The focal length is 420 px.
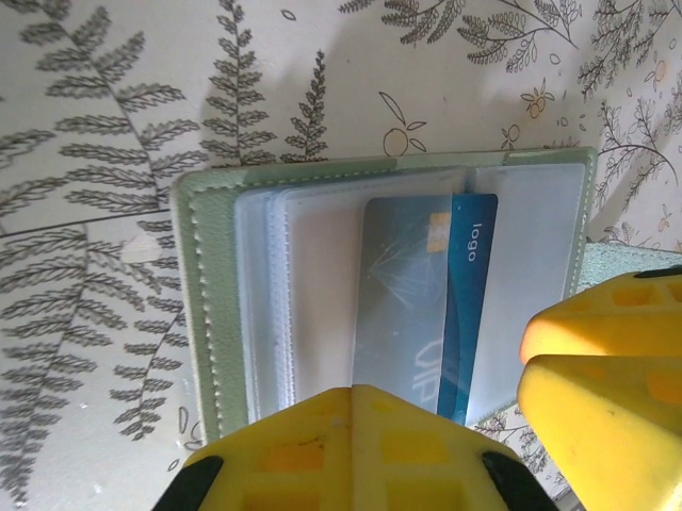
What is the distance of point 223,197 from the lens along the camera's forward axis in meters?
0.087

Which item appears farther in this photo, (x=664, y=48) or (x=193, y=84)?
(x=664, y=48)

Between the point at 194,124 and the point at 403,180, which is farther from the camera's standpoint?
the point at 403,180

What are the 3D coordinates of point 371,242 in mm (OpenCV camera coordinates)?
(7, -4, 105)

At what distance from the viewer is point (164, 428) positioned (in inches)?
3.70

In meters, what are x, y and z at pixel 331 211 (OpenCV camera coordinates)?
(-0.003, -0.011, 0.098)

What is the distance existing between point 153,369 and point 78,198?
39 millimetres

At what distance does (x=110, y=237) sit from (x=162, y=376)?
0.033m

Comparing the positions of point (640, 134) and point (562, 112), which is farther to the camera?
point (640, 134)

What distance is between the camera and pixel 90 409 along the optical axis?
84 mm

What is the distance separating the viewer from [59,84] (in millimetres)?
68

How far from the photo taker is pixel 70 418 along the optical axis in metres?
0.082

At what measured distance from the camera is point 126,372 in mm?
86

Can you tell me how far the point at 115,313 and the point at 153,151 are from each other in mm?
33

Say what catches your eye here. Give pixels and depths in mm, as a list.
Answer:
- cloudy pocket (310, 299): 100 mm

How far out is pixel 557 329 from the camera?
0.111 meters

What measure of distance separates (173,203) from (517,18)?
0.116 metres

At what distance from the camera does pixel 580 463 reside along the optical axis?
8.7cm
